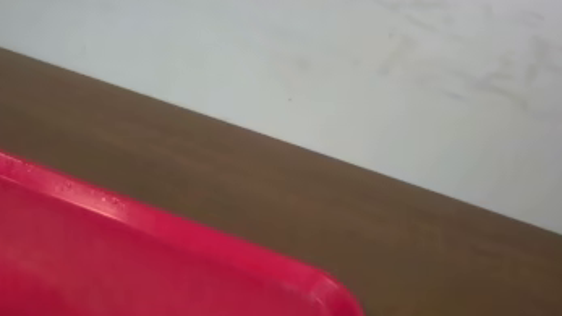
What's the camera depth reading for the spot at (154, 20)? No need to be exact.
The depth is 617 millimetres.

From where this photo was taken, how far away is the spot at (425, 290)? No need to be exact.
443 millimetres from the camera.

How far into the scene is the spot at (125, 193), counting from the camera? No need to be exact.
I'd say 443 millimetres.

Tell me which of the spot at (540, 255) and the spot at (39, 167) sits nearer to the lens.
Pretty sure it's the spot at (39, 167).

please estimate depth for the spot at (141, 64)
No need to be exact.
640 millimetres or so.

